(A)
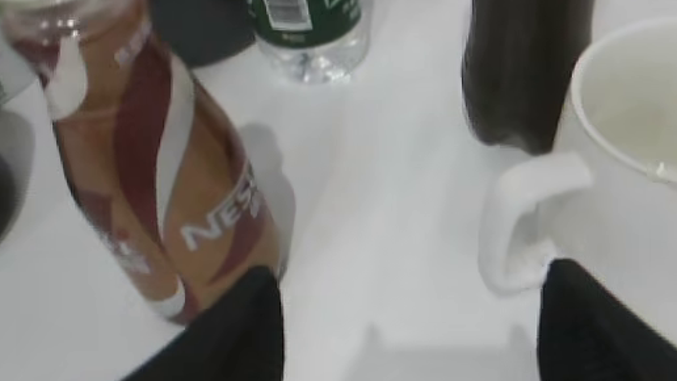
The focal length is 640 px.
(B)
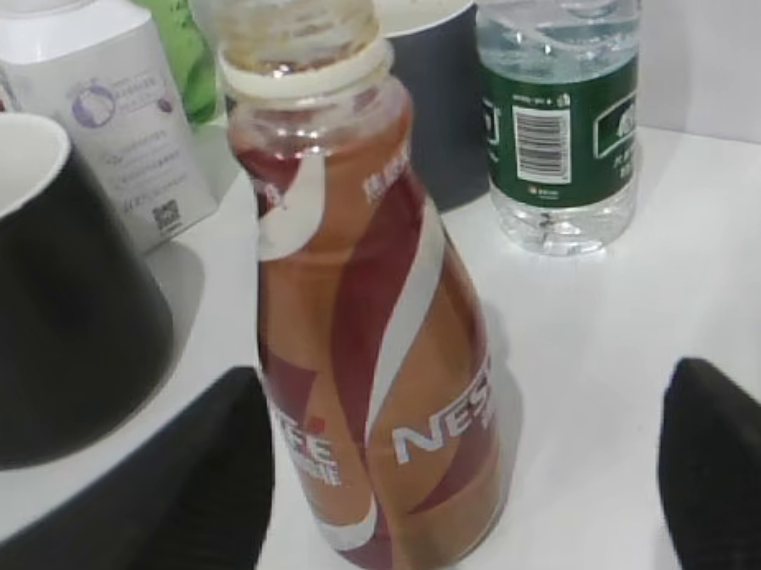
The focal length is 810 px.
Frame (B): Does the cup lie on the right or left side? left
